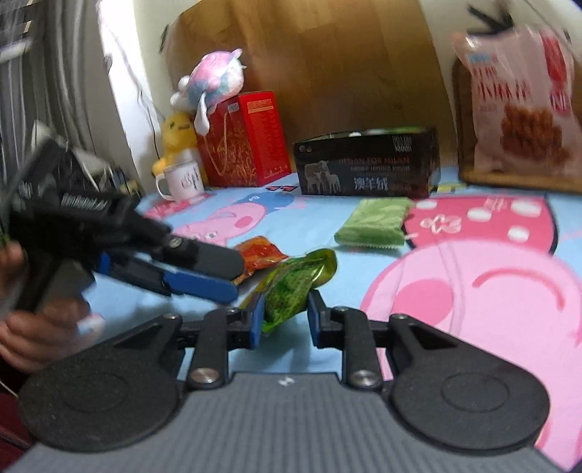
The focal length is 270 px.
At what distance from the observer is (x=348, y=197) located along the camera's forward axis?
369 mm

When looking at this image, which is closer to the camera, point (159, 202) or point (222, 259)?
point (222, 259)

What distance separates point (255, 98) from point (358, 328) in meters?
0.533

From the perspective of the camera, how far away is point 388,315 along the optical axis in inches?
6.33

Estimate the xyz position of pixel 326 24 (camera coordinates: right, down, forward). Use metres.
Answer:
(0.081, -0.416, 0.415)

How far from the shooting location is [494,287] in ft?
0.473

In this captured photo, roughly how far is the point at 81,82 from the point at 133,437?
133.4 cm

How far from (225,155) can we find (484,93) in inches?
20.55

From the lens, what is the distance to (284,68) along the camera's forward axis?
1.719 ft

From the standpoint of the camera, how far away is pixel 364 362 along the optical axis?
0.205 ft

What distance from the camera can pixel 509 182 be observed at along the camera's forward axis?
262 millimetres

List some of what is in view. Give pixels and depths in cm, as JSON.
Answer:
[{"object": "wooden headboard", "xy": [346, 65], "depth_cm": 44.5}, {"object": "pale wall", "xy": [145, 43], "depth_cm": 70.7}]

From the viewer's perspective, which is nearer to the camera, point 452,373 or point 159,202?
point 452,373

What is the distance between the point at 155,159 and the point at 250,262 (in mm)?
834

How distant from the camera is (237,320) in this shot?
9.6 centimetres

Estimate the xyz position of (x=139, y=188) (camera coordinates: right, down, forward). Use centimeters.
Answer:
(-51.8, -16.5, 85.5)

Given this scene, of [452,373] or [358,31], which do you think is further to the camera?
[358,31]

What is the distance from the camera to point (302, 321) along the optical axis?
17.8cm
